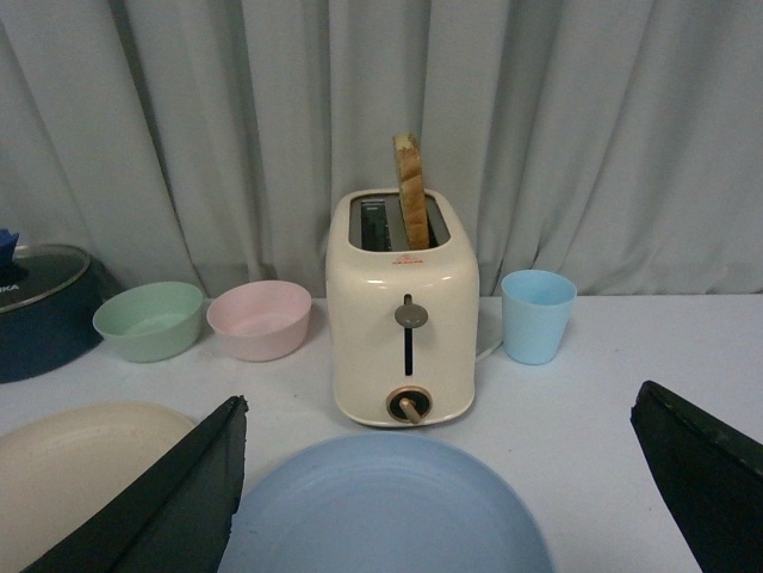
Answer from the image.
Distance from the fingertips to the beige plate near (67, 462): 42 centimetres.
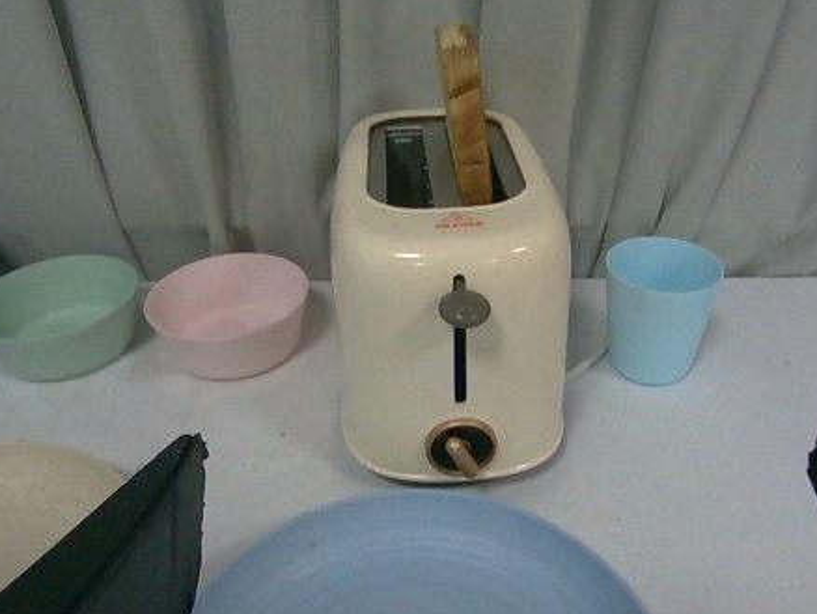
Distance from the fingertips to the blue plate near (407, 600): 30 centimetres.
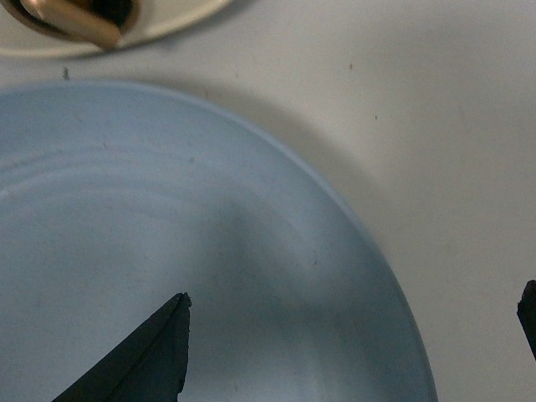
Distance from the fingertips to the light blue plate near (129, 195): 9 centimetres.
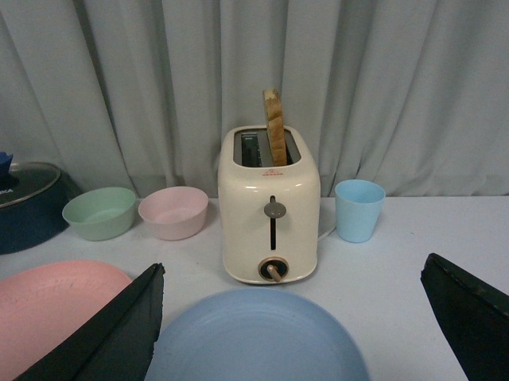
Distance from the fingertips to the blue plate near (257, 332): 30 centimetres.
